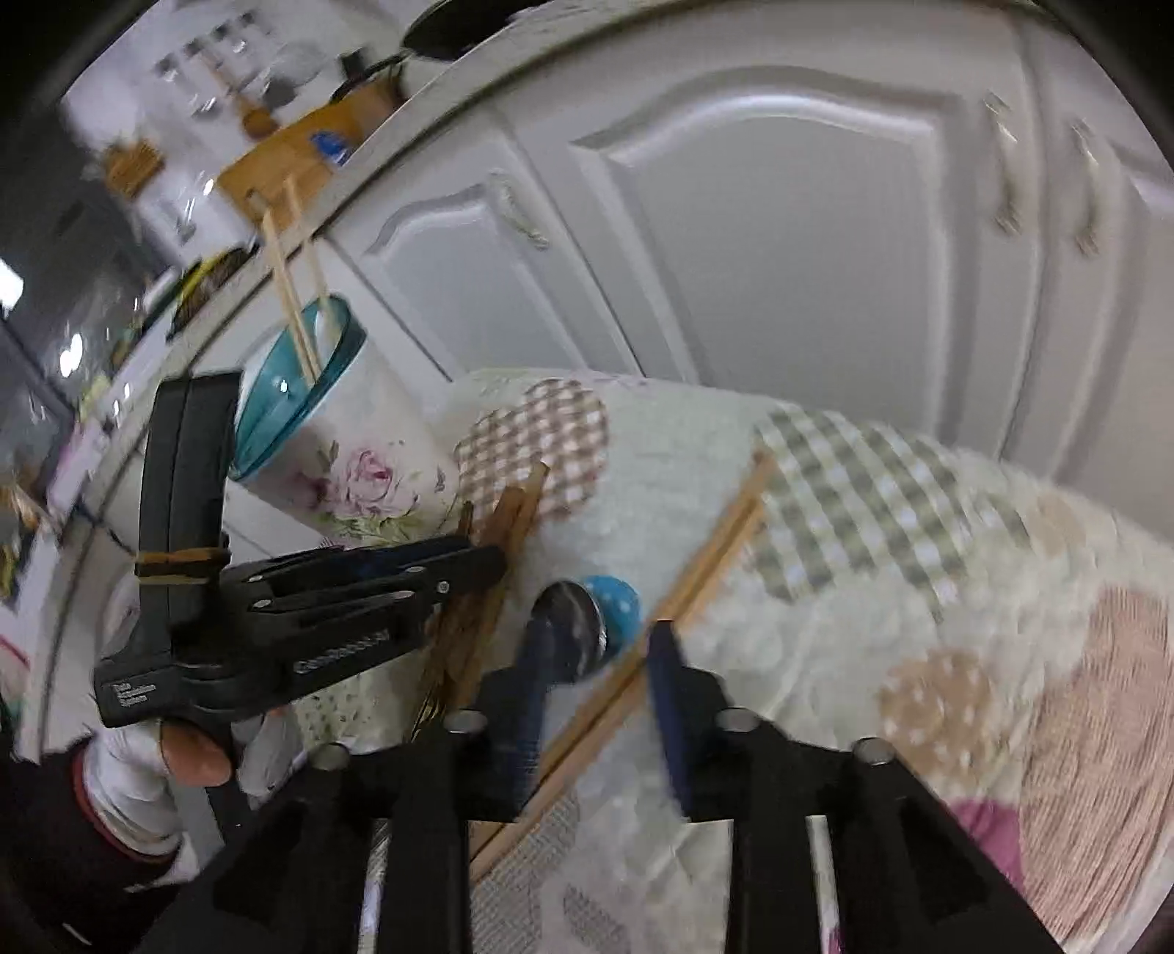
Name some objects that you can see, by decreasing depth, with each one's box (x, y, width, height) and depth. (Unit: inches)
white kitchen cabinet: [329, 108, 311, 270], 18.5 in
wooden chopstick: [262, 208, 59, 179], 9.4 in
white floral cup: [230, 296, 228, 249], 8.1 in
wooden chopstick: [453, 461, 97, 247], 7.6 in
metal spoon: [531, 580, 78, 104], 6.6 in
wooden chopstick: [470, 452, 306, 430], 6.1 in

